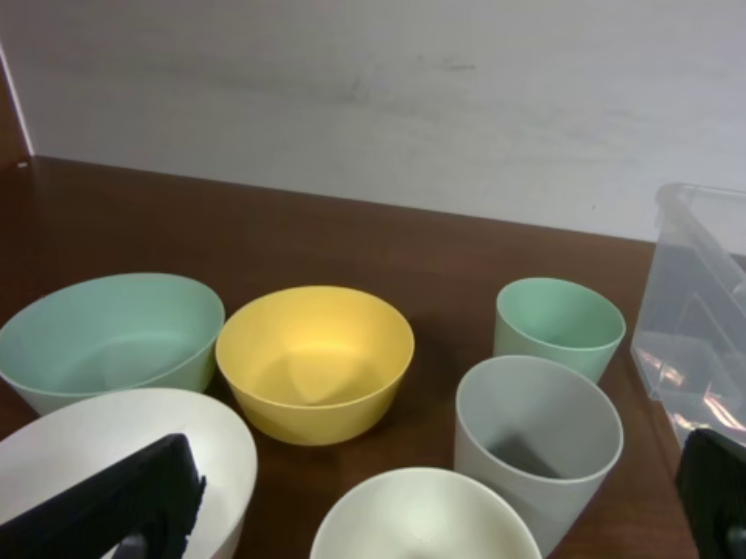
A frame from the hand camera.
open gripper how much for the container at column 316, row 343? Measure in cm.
11.5 cm
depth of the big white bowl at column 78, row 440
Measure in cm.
23.8 cm
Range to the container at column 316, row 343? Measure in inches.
14.5 in
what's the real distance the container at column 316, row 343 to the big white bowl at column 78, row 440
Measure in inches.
6.2 in
